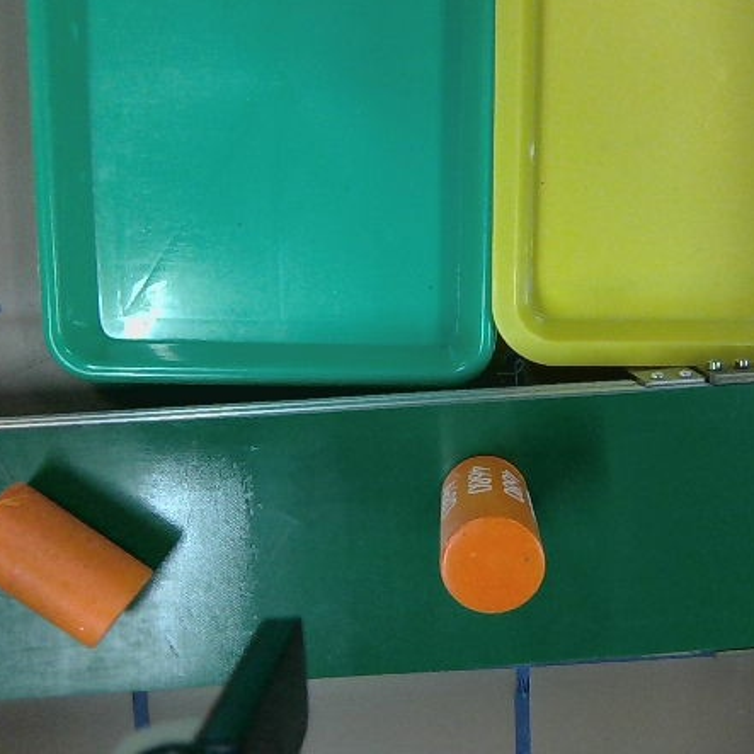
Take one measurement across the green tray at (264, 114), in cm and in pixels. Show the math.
Real size ≈ 24.8 cm
Edge pixels: (36, 159), (489, 159)
Apparent size = 489 - 36 = 453 px
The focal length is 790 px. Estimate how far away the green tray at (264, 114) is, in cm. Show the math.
Distance = focal length · real size / apparent size = 790 · 24.8 / 453 = 43.2 cm
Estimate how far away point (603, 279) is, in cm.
47.1
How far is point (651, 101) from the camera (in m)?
0.458
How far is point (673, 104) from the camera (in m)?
0.459
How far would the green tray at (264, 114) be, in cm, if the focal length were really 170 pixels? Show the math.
Distance = focal length · real size / apparent size = 170 · 24.8 / 453 = 9.3 cm
